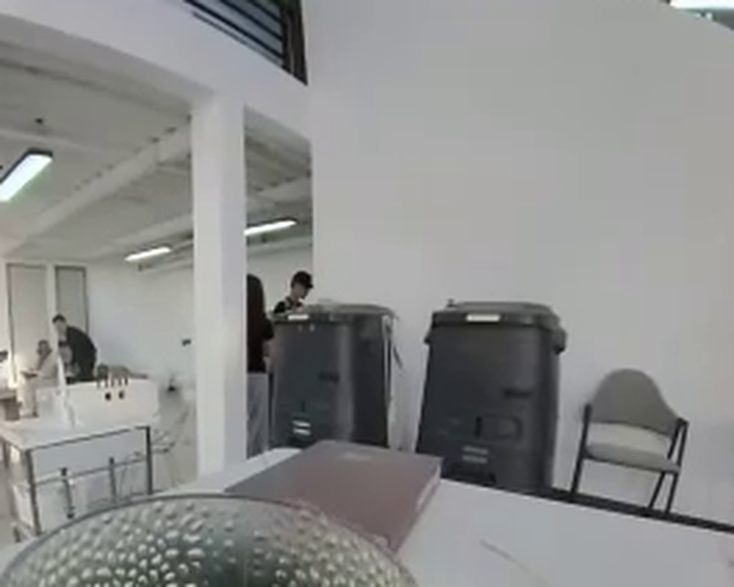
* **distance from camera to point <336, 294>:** 9.6 feet
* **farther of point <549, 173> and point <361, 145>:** point <361, 145>
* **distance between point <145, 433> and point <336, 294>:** 5.2 feet
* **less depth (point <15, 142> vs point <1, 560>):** point <1, 560>
